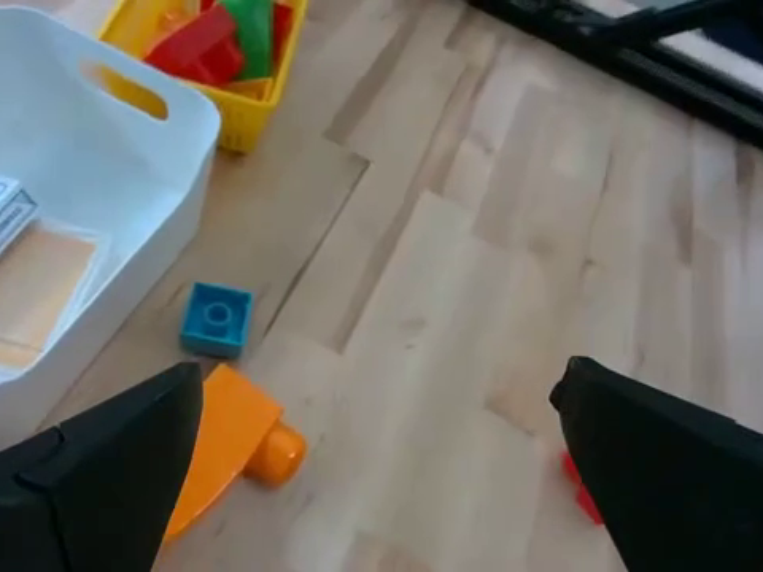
1. Please determine how far apart the white tray at (x=121, y=207) and the small blue block at (x=216, y=318) are. Round it.
roughly 10 centimeters
2. Could you tell me the width of the small blue block? Round it.
roughly 3 centimeters
3. What's the distance to the white tray from the camera position? Round it.
roughly 31 centimeters
